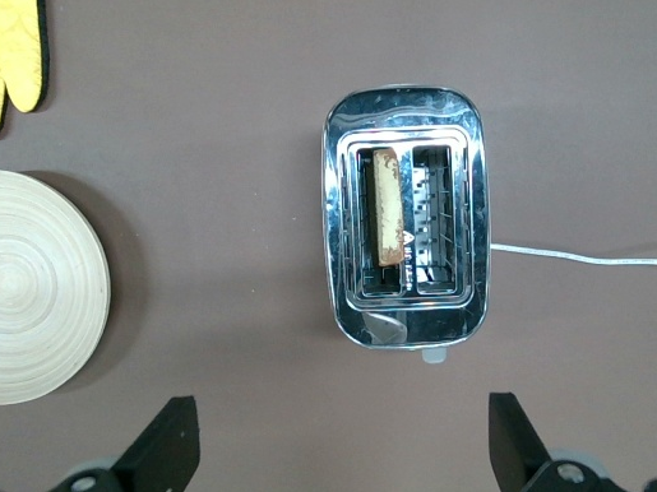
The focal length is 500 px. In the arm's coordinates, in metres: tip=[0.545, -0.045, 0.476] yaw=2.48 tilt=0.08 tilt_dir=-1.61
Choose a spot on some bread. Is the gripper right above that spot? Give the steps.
Bread: pixel (387, 207)
Spot straight below the gripper: (377, 267)
Offset right in the image ≈ 0.010 m
Offset up in the image ≈ 0.059 m
Image right, in the arm's axes = (cos(yaw), sin(yaw)) = (cos(2.48), sin(2.48)) = (-0.789, 0.614)
Image up, in the arm's axes = (-sin(yaw), cos(yaw)) = (-0.614, -0.789)
Move = offset right * image right + offset up * image up = 0.010 * (-0.789, 0.614) + 0.059 * (-0.614, -0.789) = (-0.044, -0.040) m
Goal = tip + move = (0.545, -0.045) + (-0.044, -0.040) = (0.501, -0.085) m
Distance to move = sqrt((-0.044)^2 + (-0.040)^2) = 0.059 m
Lined up (within 0.02 m)? 0.059 >= 0.02, so no
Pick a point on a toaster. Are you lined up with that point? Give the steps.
Toaster: pixel (406, 223)
Spot straight below the gripper: (377, 267)
Offset right in the image ≈ 0.027 m
Offset up in the image ≈ 0.043 m
Image right, in the arm's axes = (cos(yaw), sin(yaw)) = (cos(2.48), sin(2.48)) = (-0.789, 0.614)
Image up, in the arm's axes = (-sin(yaw), cos(yaw)) = (-0.614, -0.789)
Move = offset right * image right + offset up * image up = 0.027 * (-0.789, 0.614) + 0.043 * (-0.614, -0.789) = (-0.048, -0.017) m
Goal = tip + move = (0.545, -0.045) + (-0.048, -0.017) = (0.497, -0.062) m
Distance to move = sqrt((-0.048)^2 + (-0.017)^2) = 0.051 m
Lined up (within 0.02 m)? 0.051 >= 0.02, so no
